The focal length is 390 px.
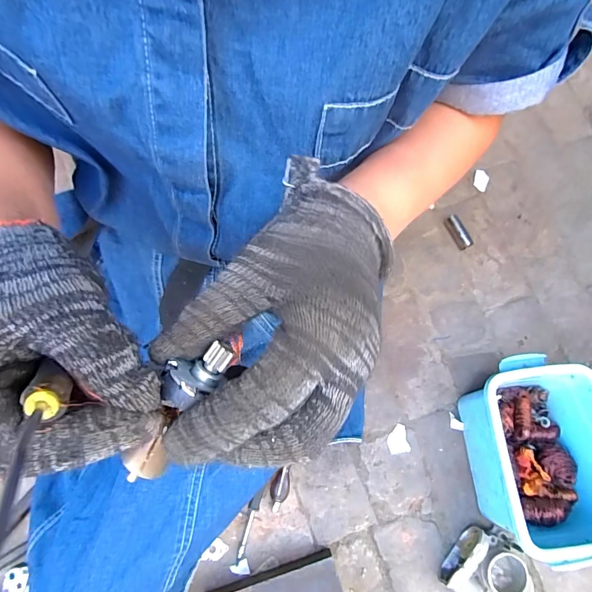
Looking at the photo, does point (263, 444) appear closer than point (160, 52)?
Yes

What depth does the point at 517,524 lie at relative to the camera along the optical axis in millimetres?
508

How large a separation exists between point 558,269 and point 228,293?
880 millimetres

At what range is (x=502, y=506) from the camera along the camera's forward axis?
561 mm

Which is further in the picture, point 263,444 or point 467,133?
point 467,133

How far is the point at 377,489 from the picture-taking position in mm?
672

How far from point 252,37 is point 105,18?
2.44 inches

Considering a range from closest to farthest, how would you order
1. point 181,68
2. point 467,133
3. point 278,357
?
point 278,357 < point 181,68 < point 467,133

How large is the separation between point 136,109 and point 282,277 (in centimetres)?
11.4

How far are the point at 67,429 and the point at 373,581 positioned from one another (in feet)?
2.229

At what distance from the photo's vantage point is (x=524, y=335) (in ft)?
2.523

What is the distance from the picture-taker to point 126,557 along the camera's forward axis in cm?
31.5

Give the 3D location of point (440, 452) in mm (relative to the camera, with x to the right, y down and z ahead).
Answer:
(267, 291, 687)

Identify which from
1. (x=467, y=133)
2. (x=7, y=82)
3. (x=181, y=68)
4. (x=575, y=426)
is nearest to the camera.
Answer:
(x=181, y=68)

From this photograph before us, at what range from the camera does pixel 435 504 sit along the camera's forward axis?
658mm

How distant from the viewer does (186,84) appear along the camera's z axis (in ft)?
0.650

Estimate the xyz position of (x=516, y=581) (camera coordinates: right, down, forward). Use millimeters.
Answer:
(351, 455, 574)

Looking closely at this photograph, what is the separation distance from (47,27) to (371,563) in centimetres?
76.1

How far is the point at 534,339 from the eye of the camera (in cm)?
76.2

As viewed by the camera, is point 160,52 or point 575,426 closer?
point 160,52

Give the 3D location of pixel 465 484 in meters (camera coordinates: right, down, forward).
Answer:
(0.306, 0.339, 0.663)

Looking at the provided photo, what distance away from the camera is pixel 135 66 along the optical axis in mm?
192

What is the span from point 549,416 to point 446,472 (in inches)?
8.21
